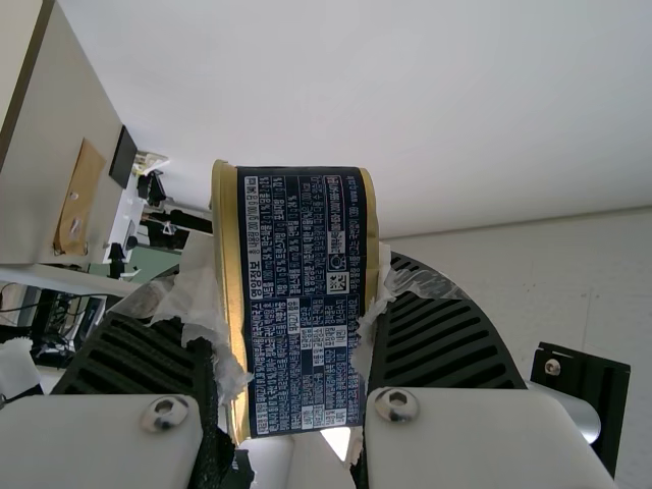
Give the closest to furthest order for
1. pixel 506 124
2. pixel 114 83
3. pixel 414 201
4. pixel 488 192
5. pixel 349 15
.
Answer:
pixel 349 15 < pixel 506 124 < pixel 114 83 < pixel 488 192 < pixel 414 201

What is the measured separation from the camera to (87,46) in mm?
941

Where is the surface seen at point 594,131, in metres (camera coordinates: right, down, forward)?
(0.596, -0.236, 0.873)

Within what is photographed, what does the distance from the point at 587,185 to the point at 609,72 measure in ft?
1.58

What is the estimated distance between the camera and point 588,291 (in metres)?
1.21

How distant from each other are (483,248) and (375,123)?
2.906 feet

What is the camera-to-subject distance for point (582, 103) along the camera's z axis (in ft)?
2.61

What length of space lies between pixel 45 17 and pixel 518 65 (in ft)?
3.09

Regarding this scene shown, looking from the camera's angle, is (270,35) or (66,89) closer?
(270,35)

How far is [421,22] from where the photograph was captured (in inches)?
26.26

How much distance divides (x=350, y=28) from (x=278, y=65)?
0.688ft

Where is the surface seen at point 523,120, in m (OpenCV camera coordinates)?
(0.443, -0.264, 0.887)

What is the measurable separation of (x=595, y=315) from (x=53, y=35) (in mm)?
1573

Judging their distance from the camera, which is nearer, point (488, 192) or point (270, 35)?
point (270, 35)

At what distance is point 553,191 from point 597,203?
143 millimetres

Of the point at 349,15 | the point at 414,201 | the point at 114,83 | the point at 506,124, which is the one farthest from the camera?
the point at 414,201

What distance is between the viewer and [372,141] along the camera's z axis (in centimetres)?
110.1

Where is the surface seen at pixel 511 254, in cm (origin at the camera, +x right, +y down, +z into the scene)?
(70.8, 6.1, 150.6)

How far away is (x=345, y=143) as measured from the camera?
1145 mm

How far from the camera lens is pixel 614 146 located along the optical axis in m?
0.91

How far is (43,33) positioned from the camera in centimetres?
80.8

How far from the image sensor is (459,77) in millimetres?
787

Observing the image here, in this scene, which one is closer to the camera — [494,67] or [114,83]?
[494,67]
